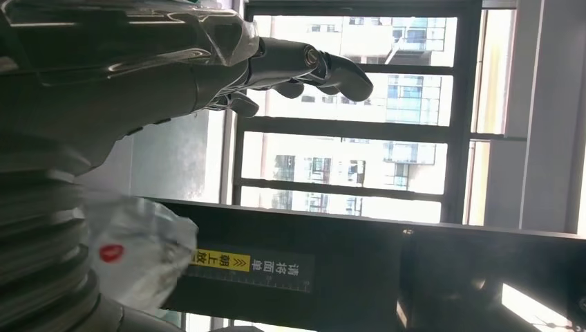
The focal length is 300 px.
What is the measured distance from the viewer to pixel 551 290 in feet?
0.96
